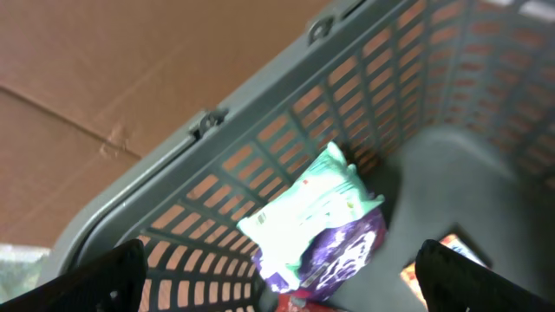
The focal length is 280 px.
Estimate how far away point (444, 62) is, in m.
0.283
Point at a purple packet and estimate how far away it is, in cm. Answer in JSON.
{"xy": [342, 252], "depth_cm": 27.2}
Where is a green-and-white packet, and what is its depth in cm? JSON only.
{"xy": [308, 208], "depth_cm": 24.2}
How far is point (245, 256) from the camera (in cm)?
34.2
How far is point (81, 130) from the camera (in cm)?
34.3
